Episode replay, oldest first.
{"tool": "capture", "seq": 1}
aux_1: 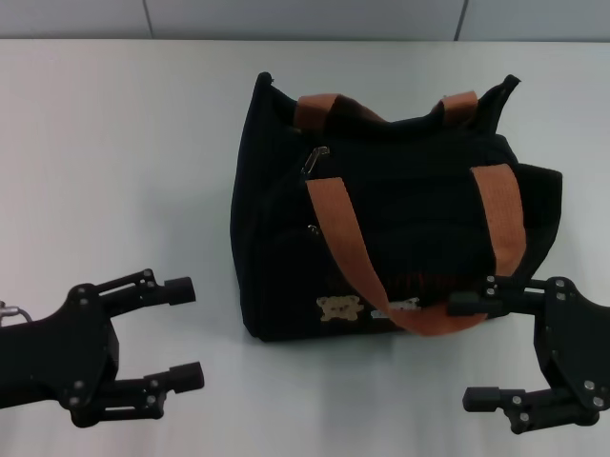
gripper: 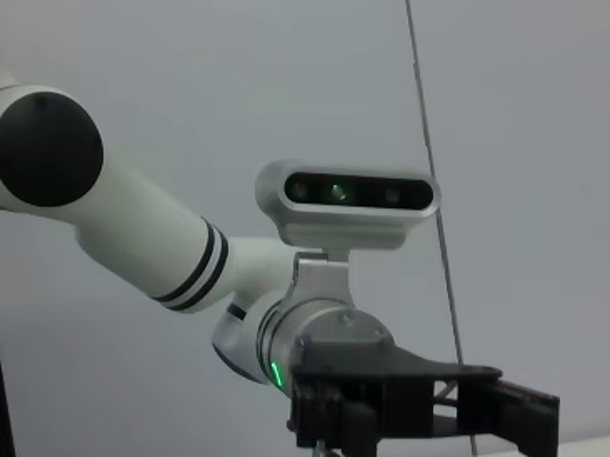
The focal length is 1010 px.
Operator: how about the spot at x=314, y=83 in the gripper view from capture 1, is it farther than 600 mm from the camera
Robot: Yes.
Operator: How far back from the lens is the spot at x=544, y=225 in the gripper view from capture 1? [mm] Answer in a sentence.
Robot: I'd estimate 876 mm.
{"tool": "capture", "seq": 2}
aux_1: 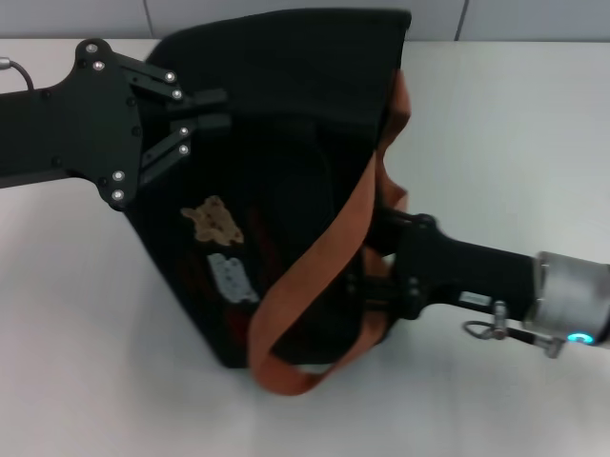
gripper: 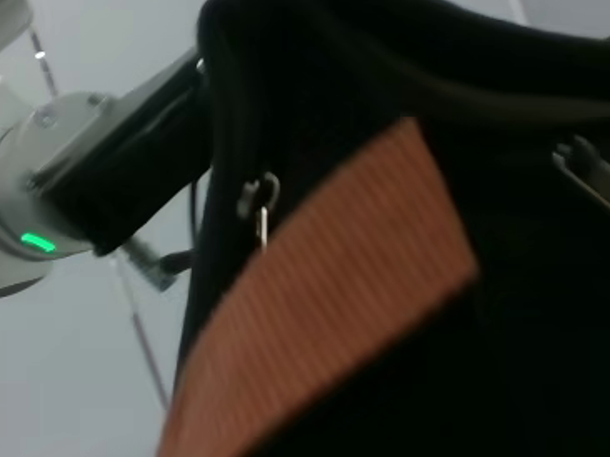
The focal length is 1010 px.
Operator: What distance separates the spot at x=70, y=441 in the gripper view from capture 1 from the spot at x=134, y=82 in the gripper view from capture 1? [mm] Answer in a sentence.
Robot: My estimate is 316 mm.
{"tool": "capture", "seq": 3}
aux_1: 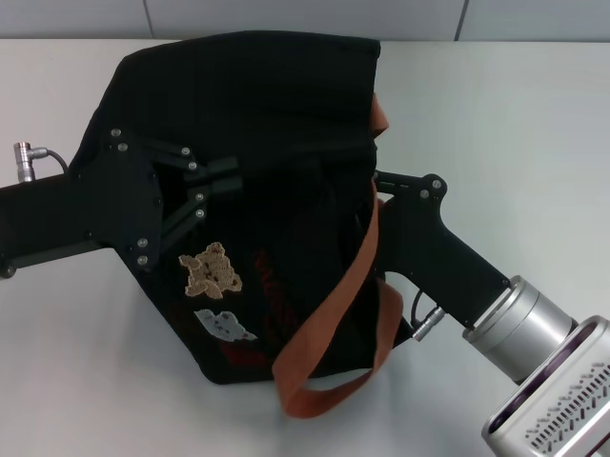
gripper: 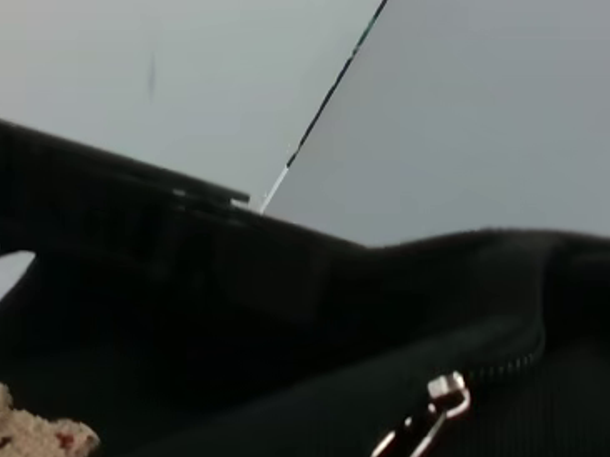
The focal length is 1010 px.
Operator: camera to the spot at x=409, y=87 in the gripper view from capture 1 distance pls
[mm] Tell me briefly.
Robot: Roughly 857 mm.
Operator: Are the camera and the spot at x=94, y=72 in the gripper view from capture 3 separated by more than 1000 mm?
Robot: No.
